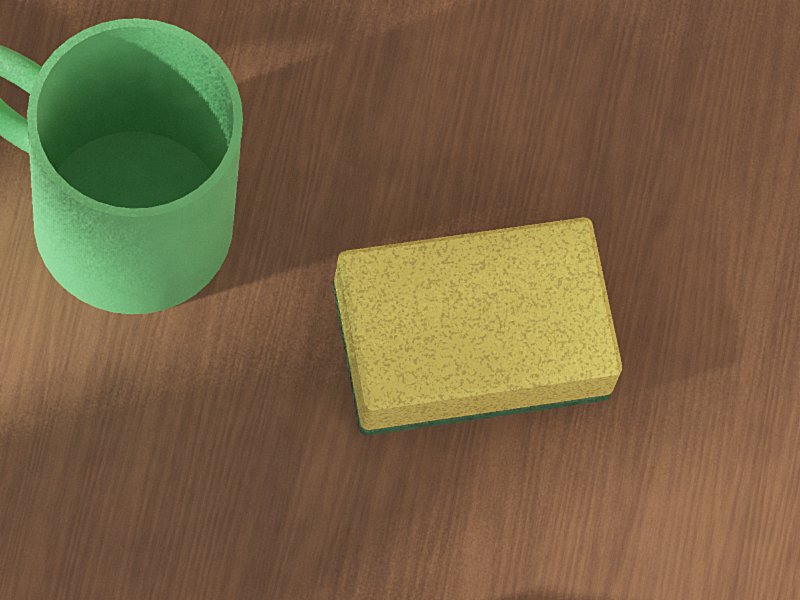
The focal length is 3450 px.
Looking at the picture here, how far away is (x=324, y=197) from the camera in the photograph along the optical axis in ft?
4.115

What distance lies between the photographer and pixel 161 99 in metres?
1.222

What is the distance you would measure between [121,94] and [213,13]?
0.235 ft

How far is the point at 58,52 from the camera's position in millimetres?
1160

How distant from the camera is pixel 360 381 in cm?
120.0

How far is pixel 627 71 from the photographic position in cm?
128.1

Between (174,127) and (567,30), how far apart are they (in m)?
0.155

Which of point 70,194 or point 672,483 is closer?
point 70,194

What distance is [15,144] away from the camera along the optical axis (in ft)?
4.027

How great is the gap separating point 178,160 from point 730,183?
0.203 m

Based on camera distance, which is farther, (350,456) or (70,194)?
(350,456)

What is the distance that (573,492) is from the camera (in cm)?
122.4

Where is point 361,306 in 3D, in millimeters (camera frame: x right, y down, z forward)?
(-13, 2, 1207)

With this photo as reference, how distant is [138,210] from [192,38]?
0.065m

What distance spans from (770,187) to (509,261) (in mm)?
114

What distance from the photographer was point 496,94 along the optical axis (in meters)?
1.273

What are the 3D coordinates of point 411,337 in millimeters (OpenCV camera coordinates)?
(4, 13, 1204)

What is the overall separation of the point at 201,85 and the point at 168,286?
7.4 cm

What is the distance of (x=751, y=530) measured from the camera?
122.4cm

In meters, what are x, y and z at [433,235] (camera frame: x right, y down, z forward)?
(0.012, -0.023, 1.253)
